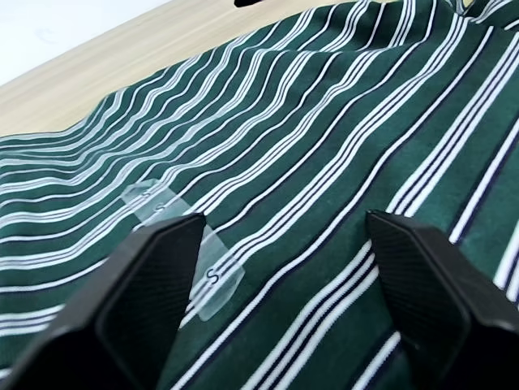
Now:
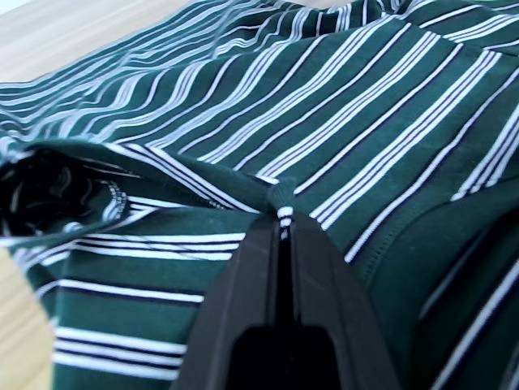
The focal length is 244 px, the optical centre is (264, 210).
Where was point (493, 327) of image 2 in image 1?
on the gripper
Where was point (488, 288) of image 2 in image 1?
on the gripper
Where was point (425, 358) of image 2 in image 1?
on the gripper
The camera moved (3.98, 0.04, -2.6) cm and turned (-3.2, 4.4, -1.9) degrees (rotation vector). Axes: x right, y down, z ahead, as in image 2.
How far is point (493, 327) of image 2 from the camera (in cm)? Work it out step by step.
Match in image 1: it moves with the camera, so can't triangulate
Estimated depth ≈ 6.0 cm
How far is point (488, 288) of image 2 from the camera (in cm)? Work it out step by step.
Match in image 1: it moves with the camera, so can't triangulate
Estimated depth ≈ 6.4 cm
